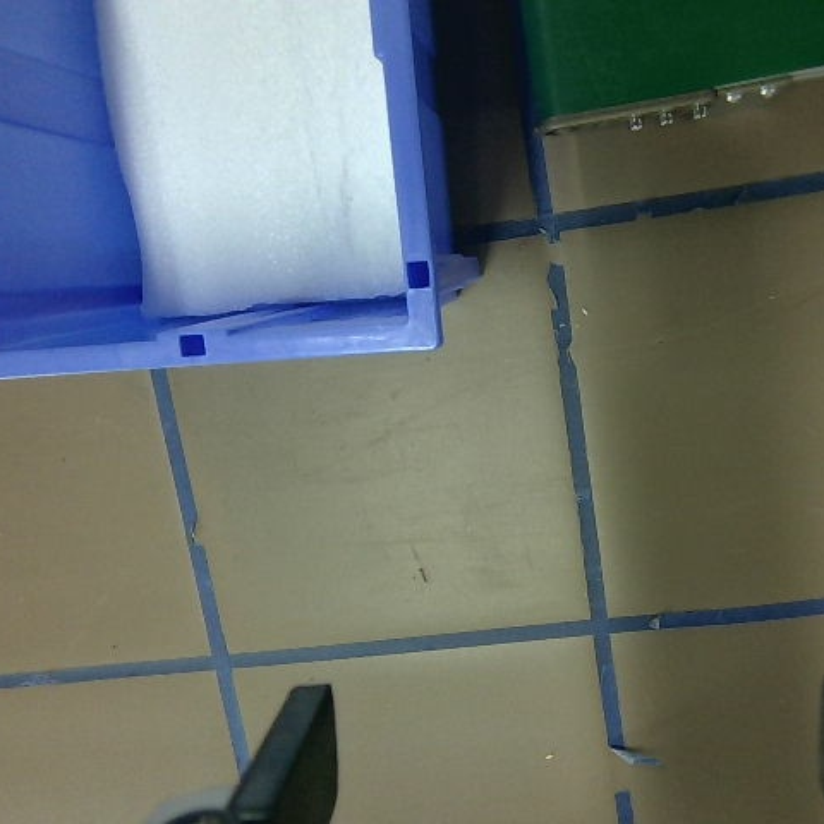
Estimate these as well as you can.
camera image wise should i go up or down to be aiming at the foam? Per the wrist feed, pointing the jaws at the foam needs a move up.
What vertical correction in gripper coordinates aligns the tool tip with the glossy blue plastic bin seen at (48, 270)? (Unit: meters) The gripper's vertical error to the glossy blue plastic bin seen at (48, 270), expressed in its own frame, is 0.100 meters up.
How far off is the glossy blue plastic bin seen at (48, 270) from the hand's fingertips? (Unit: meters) Straight-line range from the fingertips to the glossy blue plastic bin: 0.323 meters.
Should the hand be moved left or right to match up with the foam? To line up with the foam, the gripper must shift left.
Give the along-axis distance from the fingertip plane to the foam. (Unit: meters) The foam lies ahead of the gripper tips, along the gripper axis, by 0.257 meters.
